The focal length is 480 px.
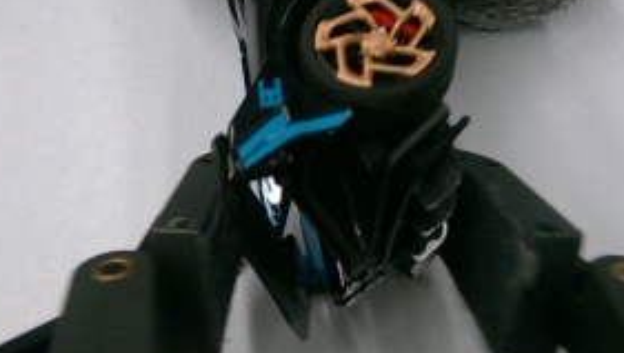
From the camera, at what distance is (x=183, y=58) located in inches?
5.88

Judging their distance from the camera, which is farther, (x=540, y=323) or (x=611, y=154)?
(x=611, y=154)

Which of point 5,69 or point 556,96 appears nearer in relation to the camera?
point 556,96

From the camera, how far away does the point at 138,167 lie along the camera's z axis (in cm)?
13.3

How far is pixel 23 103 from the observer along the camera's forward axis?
0.148 metres

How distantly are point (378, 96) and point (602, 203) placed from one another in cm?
7.7

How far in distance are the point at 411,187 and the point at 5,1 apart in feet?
0.572

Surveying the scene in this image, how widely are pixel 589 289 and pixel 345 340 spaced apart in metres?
0.058

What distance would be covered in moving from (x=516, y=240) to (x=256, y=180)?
39 millimetres

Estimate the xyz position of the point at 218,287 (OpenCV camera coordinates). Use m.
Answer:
(-0.014, 0.016, 0.072)

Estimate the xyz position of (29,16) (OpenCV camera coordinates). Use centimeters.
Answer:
(-10.1, -5.7, 16.5)

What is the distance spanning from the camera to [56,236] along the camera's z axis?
126 mm

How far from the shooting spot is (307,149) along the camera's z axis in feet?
0.250

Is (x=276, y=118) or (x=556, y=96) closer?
(x=276, y=118)

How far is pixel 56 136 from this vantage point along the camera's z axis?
141mm

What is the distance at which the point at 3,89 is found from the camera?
15.1 centimetres

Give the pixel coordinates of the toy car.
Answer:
(325, 136)

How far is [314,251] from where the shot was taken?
0.086 m

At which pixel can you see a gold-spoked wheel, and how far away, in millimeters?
(378, 38), 73 millimeters
